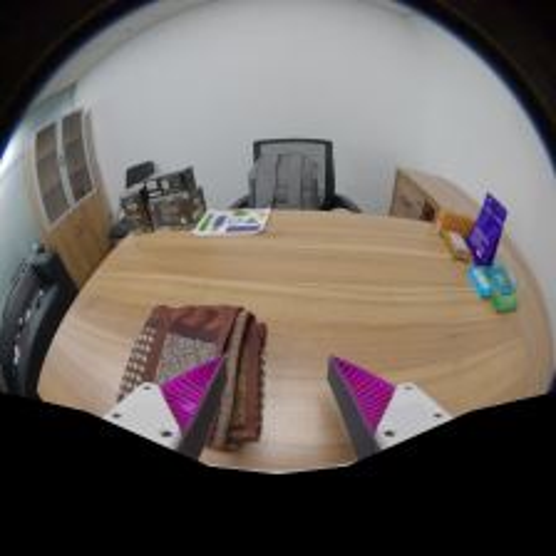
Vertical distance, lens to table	269 mm
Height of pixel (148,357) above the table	41 mm
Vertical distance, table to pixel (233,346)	47 mm
